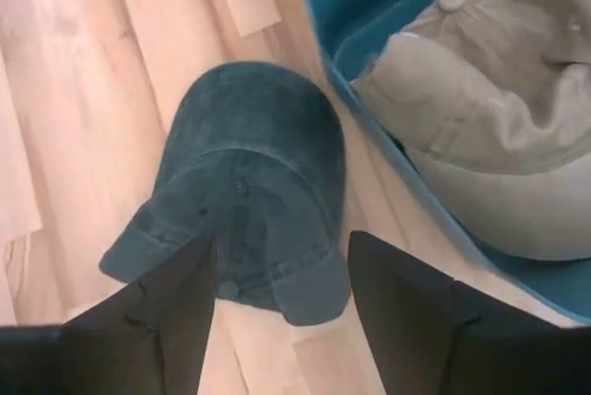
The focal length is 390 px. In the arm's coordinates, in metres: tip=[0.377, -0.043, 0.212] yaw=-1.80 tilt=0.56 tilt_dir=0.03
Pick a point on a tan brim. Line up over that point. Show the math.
Tan brim: at (558, 214)
Where the gripper would land: (303, 251)
Gap right in the picture ≈ 0.160 m
Gap up in the picture ≈ 0.023 m
Picture right, in the arm's axes = (cos(yaw), sin(yaw)) = (cos(-1.80), sin(-1.80)) = (-0.227, -0.974)
Picture up, in the arm's axes = (-sin(yaw), cos(yaw)) = (0.974, -0.227)
Move = gap right * picture right + gap up * picture up = 0.160 * (-0.227, -0.974) + 0.023 * (0.974, -0.227) = (-0.014, -0.161) m
Goal = tip + move = (0.377, -0.043) + (-0.014, -0.161) = (0.363, -0.204) m
Length of the move = sqrt((-0.014)^2 + (-0.161)^2) = 0.162 m
Already lined up (within 0.02 m)? 0.162 >= 0.02, so no
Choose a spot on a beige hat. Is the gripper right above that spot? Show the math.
Beige hat: at (505, 144)
Where the gripper would land: (303, 251)
Gap right in the picture ≈ 0.112 m
Gap up in the picture ≈ 0.057 m
Picture right, in the arm's axes = (cos(yaw), sin(yaw)) = (cos(-1.80), sin(-1.80)) = (-0.227, -0.974)
Picture up, in the arm's axes = (-sin(yaw), cos(yaw)) = (0.974, -0.227)
Move = gap right * picture right + gap up * picture up = 0.112 * (-0.227, -0.974) + 0.057 * (0.974, -0.227) = (0.030, -0.122) m
Goal = tip + move = (0.377, -0.043) + (0.030, -0.122) = (0.407, -0.165) m
Length of the move = sqrt(0.030^2 + (-0.122)^2) = 0.126 m
Lined up (within 0.02 m)? 0.126 >= 0.02, so no
